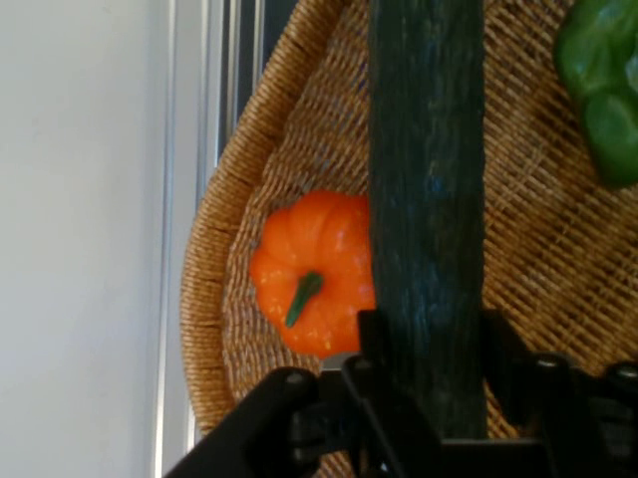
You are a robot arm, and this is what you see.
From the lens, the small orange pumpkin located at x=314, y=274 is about 0.285 m away.
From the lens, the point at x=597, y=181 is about 0.270 m away.
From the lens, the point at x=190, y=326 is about 0.305 m away.
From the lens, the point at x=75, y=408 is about 0.425 m away.
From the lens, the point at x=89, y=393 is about 0.432 m away.
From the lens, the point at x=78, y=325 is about 0.421 m away.
